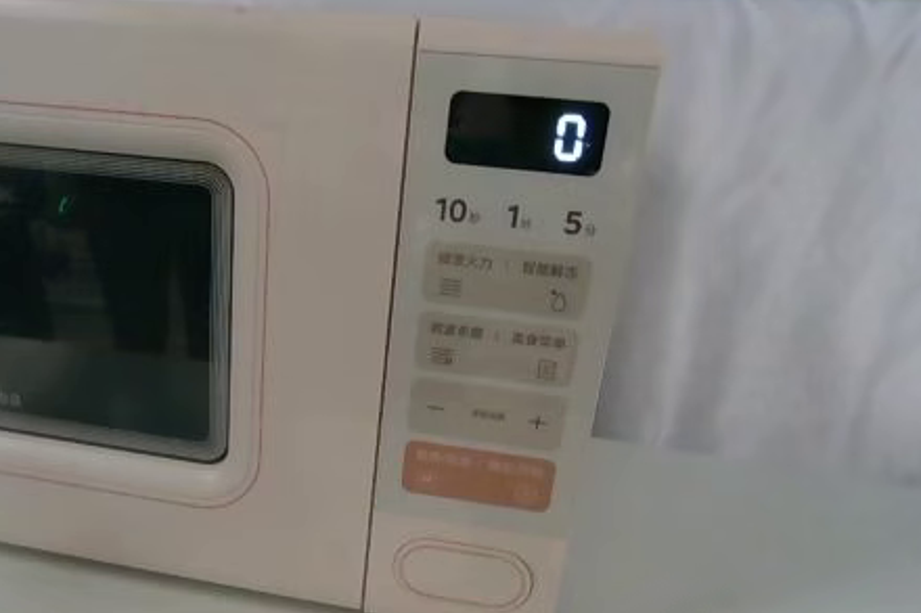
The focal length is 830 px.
width of the display located at column 503, row 132 in scene: 24 mm
the button located at column 472, row 574 vs the display located at column 503, row 132 closest: the display
the display located at column 503, row 132 major axis length: 52 mm
est. length of the button located at column 472, row 574: 56 mm
